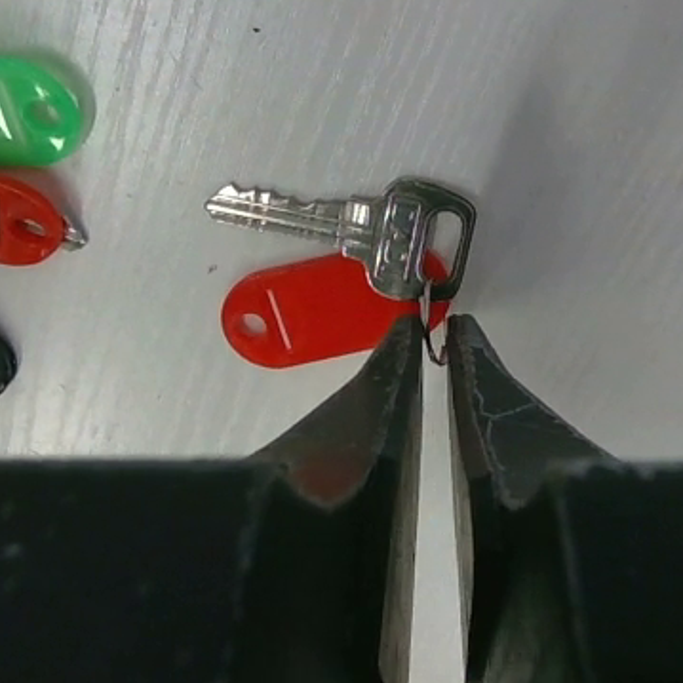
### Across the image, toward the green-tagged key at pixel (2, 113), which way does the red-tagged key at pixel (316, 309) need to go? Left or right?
left

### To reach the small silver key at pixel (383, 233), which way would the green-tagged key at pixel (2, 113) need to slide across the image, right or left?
right

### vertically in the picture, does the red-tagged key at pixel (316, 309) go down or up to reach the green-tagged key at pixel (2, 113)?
up

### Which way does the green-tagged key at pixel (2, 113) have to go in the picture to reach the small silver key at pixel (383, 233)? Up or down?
down

